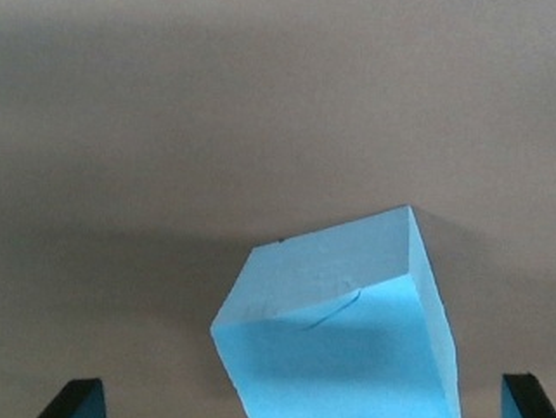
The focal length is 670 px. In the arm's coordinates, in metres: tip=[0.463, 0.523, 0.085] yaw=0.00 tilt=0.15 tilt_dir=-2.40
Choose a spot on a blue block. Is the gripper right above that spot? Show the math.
Blue block: at (342, 372)
Where the gripper would land: (318, 344)
Gap right in the image ≈ 0.006 m
Gap up in the image ≈ -0.009 m
Image right, in the arm's axes = (cos(yaw), sin(yaw)) = (cos(0.00), sin(0.00)) = (1.000, 0.000)
Image up, in the arm's axes = (-sin(yaw), cos(yaw)) = (0.000, 1.000)
Move = gap right × image right + gap up × image up = 0.006 × (1.000, 0.000) + (-0.009) × (0.000, 1.000) = (0.006, -0.009) m
Goal = tip + move = (0.463, 0.523) + (0.006, -0.009) = (0.469, 0.514) m
Length of the move = √(0.006² + (-0.009)²) = 0.011 m
Lined up (within 0.02 m)? 0.011 < 0.02, so yes
